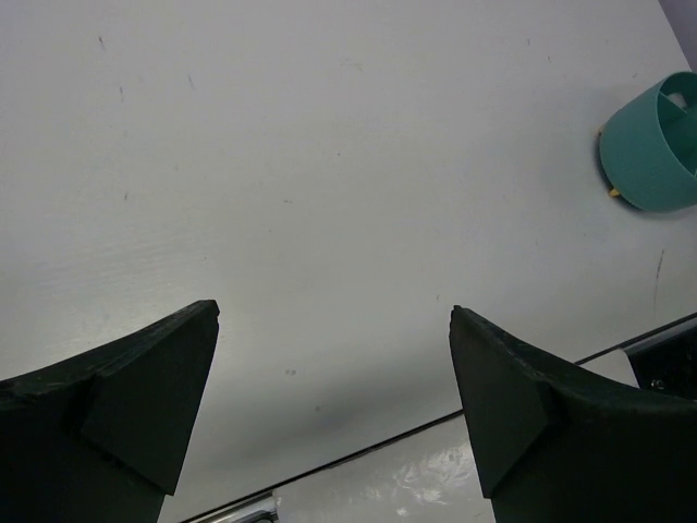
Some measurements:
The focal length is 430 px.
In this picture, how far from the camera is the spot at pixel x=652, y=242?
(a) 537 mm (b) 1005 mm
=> (a)
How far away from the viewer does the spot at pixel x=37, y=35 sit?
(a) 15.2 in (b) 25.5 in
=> (a)
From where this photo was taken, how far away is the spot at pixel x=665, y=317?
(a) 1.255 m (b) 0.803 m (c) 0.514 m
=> (c)
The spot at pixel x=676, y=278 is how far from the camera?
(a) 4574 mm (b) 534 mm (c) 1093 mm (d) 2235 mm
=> (b)
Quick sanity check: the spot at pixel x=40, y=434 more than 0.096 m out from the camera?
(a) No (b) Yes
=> (a)
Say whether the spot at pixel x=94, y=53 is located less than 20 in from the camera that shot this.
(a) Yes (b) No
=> (a)
